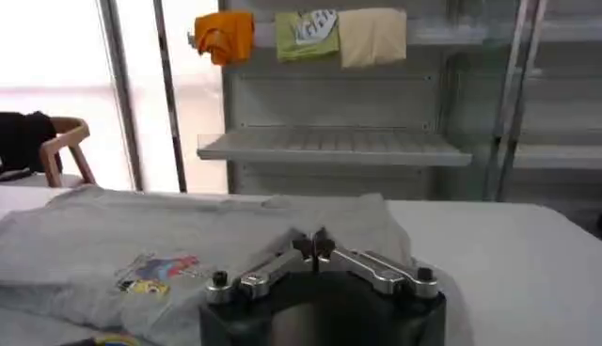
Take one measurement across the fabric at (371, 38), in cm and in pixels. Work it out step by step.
Real size: about 18.7 cm
Edge pixels: (340, 38), (405, 38)
Size in pixels = 405 - 340 = 65 px
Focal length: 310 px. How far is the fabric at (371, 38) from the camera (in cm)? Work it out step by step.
Distance = focal length * real size / size in pixels = 310 * 18.7 / 65 = 89.2 cm
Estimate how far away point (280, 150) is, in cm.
104.8
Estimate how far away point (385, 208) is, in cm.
47.3
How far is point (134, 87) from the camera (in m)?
1.695
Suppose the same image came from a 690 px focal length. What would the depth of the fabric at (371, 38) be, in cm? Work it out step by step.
Distance = focal length * real size / size in pixels = 690 * 18.7 / 65 = 198.5 cm
